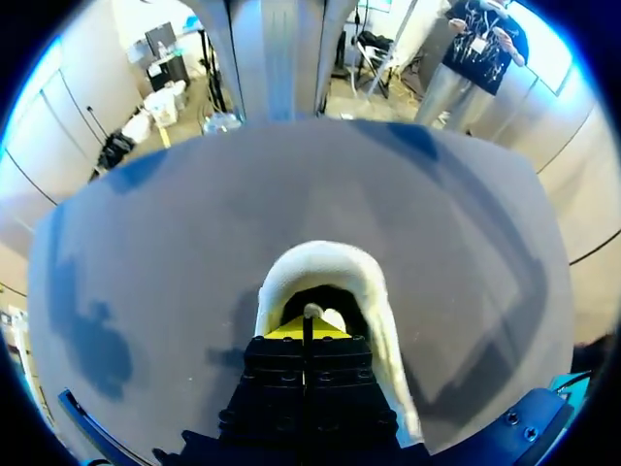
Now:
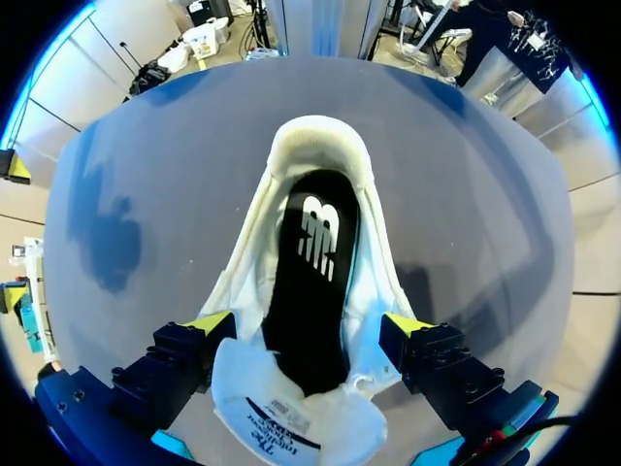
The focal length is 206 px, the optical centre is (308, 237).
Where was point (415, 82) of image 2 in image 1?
[382, 131]
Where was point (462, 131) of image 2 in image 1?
[434, 173]
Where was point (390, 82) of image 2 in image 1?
[356, 137]
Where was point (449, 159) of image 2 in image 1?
[434, 211]
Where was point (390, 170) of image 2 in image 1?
[381, 245]
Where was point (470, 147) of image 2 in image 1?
[449, 188]
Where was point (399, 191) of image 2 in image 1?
[394, 266]
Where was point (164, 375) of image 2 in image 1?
on the gripper
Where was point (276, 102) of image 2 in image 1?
[244, 187]
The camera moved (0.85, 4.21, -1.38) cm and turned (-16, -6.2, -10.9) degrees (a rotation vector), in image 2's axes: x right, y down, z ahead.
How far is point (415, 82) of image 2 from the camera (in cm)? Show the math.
Same point in image 1: (382, 131)
Lens distortion: too large to triangulate
Estimated depth ≈ 21.7 cm
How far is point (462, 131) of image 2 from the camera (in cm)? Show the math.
Same point in image 1: (434, 173)
Lens distortion: too large to triangulate
Estimated depth ≈ 20.8 cm
